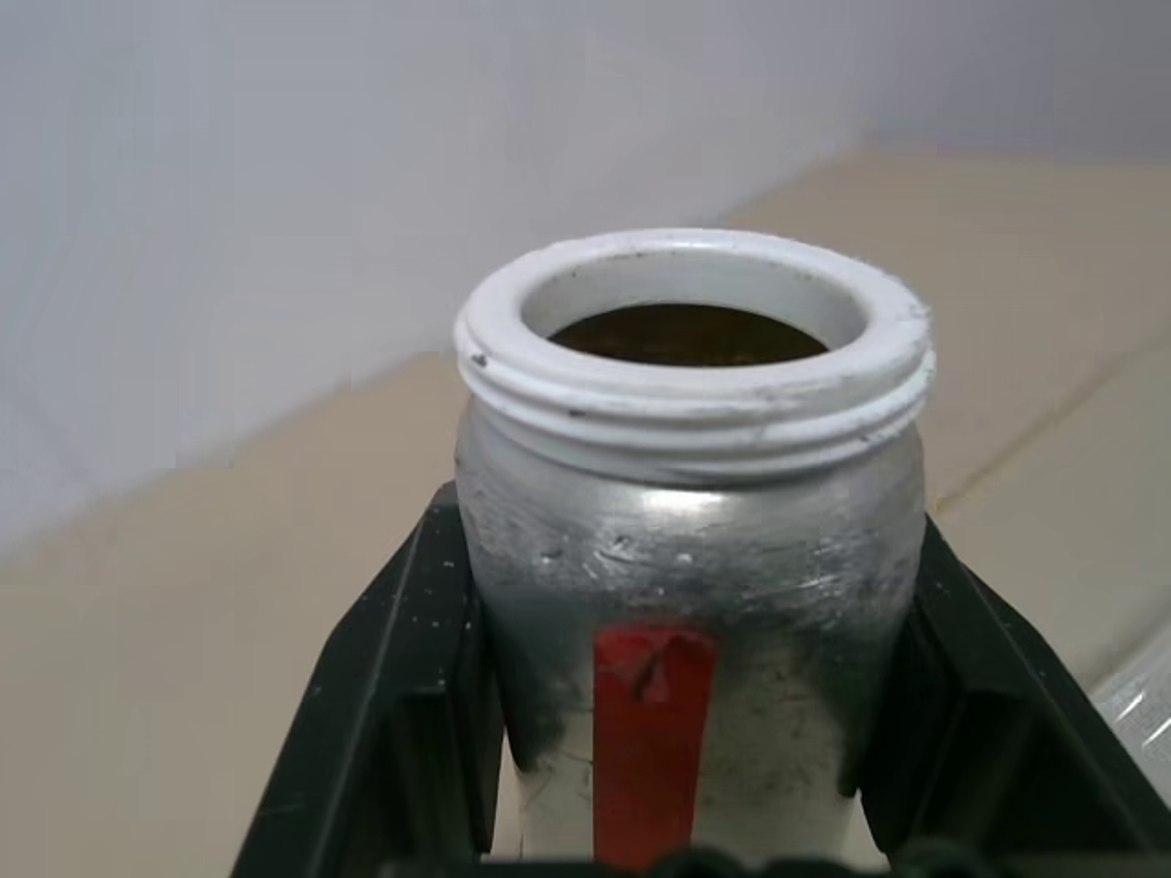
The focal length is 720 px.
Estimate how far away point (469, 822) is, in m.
0.066
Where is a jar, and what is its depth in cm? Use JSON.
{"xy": [698, 535], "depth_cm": 5.5}
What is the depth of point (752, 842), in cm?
6.8
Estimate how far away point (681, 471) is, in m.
0.054
